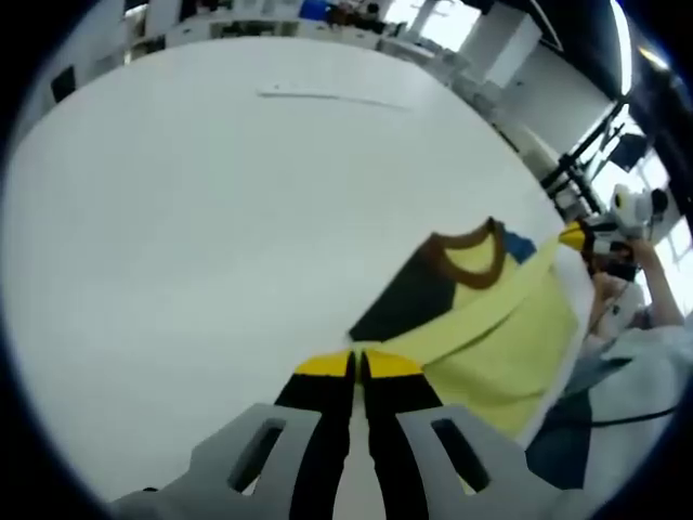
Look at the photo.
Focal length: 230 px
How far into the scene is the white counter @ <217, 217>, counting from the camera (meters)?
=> 0.155 m
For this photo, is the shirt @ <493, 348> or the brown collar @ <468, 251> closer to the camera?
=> the shirt
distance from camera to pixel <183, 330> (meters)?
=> 0.110 m
